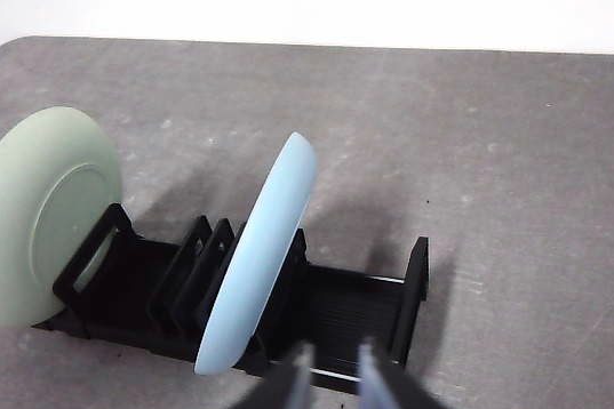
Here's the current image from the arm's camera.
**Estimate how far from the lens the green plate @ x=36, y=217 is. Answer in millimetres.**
Maybe 393 mm.

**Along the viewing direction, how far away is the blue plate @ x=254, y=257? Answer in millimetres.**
I'd say 306 mm.

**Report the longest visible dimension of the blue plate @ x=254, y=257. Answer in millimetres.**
My estimate is 172 mm.

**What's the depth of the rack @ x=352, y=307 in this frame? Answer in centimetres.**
About 47.4 cm from the camera.

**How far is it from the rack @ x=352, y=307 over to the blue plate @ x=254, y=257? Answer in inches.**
~7.3 in

